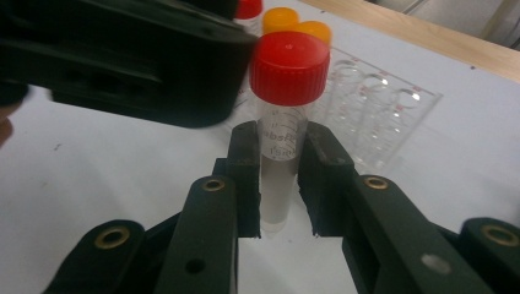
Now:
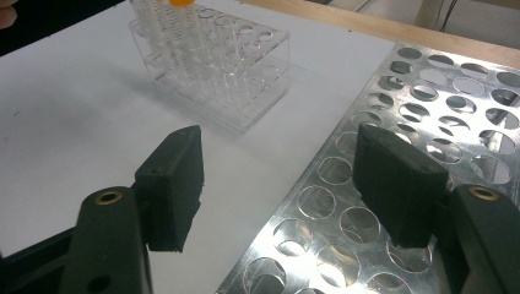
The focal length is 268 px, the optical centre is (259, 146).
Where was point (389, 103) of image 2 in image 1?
out of view
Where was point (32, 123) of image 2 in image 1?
[75, 163]
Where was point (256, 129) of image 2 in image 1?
hidden
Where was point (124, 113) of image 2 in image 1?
[186, 163]
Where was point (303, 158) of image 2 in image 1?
hidden
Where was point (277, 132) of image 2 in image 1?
hidden
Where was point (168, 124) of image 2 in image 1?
hidden
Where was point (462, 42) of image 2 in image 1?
out of view
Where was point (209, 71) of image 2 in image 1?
hidden
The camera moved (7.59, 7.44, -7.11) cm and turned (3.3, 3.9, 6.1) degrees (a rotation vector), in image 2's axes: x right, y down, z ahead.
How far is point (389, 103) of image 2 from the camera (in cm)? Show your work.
Match in image 1: out of view, so can't triangulate
Depth by eye ≈ 18.4 cm
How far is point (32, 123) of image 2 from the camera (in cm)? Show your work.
Match in image 1: (75, 163)
Lens distortion: small
With the camera's turn undone = (75, 163) rotated by (-3.3, -3.9, -6.1) degrees = (49, 202)
Disparity in y = 202 - 123 = 79 px
Pixels from centre = 202 - 146 = 56 px
Depth = (focal length × move down - pixels from centre × move ahead) / disparity = (268 × 7.44 - 56 × (-7.11)) / 79 = (1993.92 - (-398.16)) / 79 = 2392.08 / 79 = 30.3 cm
